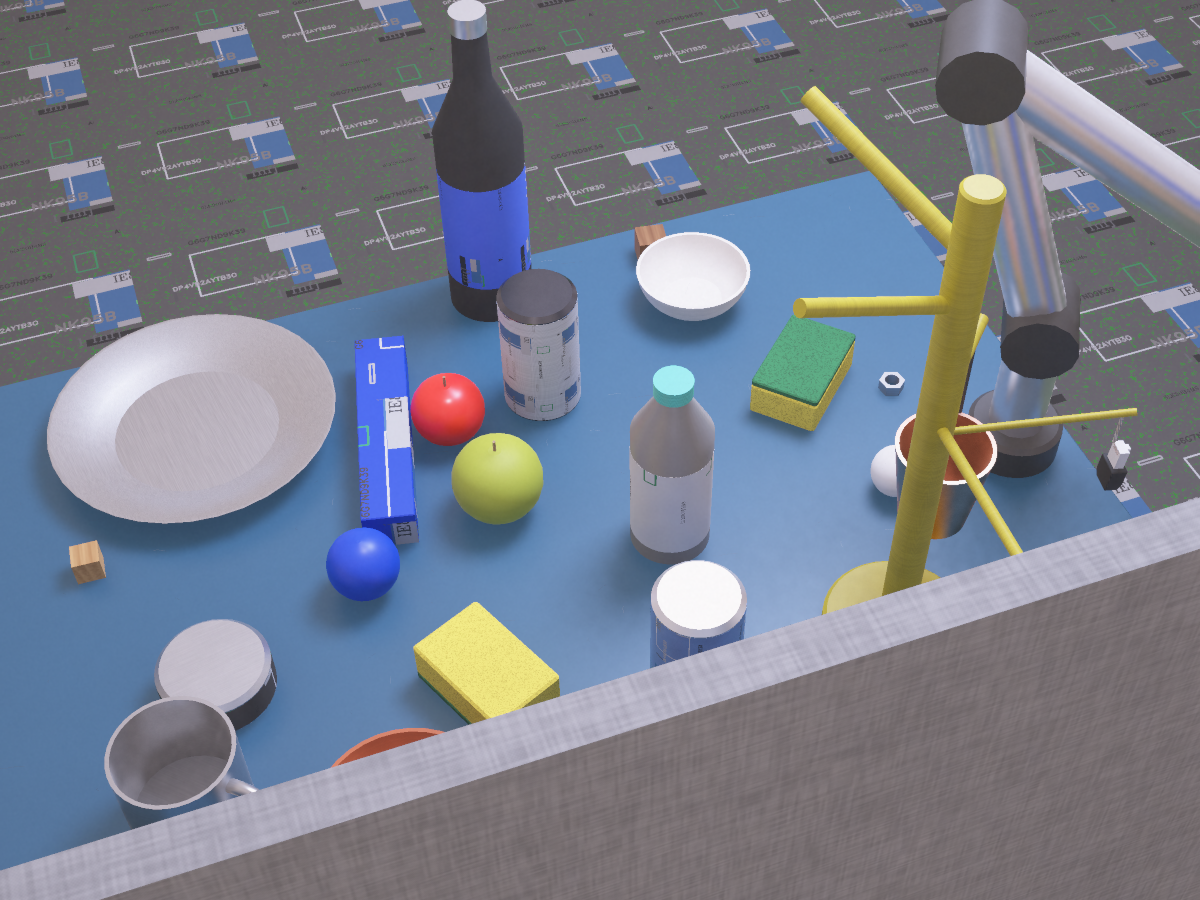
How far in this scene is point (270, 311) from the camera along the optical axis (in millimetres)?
2693

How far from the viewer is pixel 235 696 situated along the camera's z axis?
1.164 m

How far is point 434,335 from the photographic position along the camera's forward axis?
1459mm

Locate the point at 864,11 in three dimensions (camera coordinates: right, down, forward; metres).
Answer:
(0.531, -0.880, 3.251)

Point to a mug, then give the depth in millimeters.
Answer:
(175, 760), 1164 millimeters

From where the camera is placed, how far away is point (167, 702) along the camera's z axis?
1.113 meters

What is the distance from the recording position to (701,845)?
23.45 inches

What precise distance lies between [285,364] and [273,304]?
1.326m

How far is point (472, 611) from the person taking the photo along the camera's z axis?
1.207 meters

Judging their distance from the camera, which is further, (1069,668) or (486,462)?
(486,462)

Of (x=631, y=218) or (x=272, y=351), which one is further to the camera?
(x=631, y=218)

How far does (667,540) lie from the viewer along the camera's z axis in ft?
4.129

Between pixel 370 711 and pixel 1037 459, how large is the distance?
570 mm

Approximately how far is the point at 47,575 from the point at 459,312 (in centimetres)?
42.9

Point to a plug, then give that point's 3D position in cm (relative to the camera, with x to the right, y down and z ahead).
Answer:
(1113, 466), at (33.6, 1.1, 105.9)

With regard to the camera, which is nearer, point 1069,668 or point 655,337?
point 1069,668

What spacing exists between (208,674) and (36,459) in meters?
0.311

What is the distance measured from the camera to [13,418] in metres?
1.399

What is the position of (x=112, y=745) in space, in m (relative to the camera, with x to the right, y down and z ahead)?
(-0.328, 0.199, 1.090)
